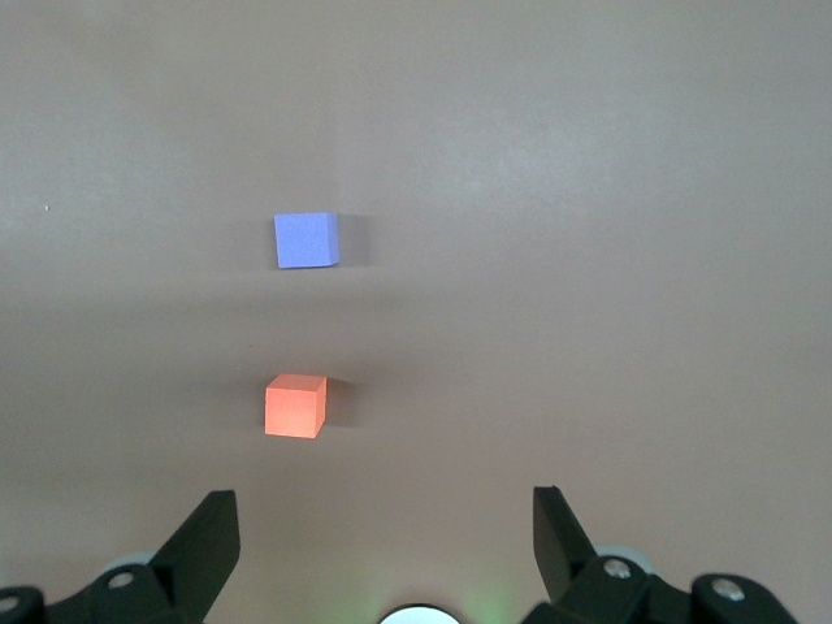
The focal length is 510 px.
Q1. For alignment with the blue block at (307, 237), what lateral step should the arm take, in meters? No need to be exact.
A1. Left: 0.11 meters

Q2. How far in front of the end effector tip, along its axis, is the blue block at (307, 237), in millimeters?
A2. 417 millimeters

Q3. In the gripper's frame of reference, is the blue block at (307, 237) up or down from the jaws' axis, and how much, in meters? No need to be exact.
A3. Up: 0.10 meters

